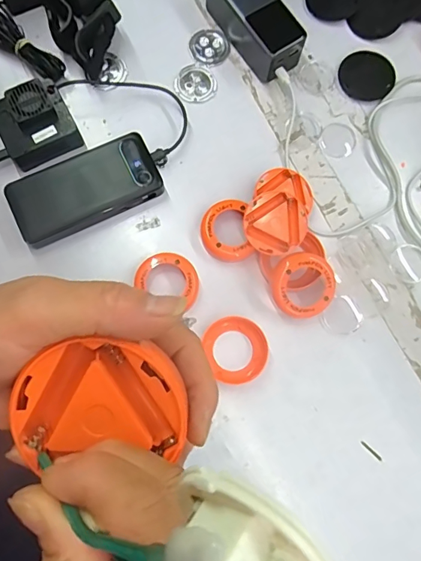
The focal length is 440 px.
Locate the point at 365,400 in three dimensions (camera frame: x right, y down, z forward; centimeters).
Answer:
(16.0, 12.4, 45.5)

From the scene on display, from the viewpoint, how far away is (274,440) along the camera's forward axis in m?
0.442

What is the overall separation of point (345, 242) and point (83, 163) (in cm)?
29.6

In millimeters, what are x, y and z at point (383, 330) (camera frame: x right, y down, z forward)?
(184, 53, 470)

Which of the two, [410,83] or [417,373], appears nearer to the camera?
[417,373]

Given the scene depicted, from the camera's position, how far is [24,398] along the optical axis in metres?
0.169

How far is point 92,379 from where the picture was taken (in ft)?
0.552

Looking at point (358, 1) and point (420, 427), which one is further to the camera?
point (358, 1)

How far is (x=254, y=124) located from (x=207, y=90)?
7.0cm

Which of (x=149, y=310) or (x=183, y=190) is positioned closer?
(x=149, y=310)

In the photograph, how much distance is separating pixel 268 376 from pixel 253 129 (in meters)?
0.281

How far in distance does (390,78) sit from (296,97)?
11.9 centimetres

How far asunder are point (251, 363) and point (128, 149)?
263 millimetres

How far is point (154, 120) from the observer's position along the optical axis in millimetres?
502

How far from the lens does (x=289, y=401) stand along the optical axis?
0.453 metres

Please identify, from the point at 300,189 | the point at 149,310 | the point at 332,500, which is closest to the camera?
the point at 149,310

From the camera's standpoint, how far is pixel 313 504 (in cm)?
43.0

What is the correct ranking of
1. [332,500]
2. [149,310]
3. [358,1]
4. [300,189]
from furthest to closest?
1. [358,1]
2. [300,189]
3. [332,500]
4. [149,310]

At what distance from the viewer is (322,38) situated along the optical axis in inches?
21.42

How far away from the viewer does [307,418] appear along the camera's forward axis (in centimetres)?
44.9

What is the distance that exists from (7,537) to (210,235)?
325 millimetres

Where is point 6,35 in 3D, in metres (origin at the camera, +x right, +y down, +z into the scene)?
(-0.237, -0.285, 0.515)

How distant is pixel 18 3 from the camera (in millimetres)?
526
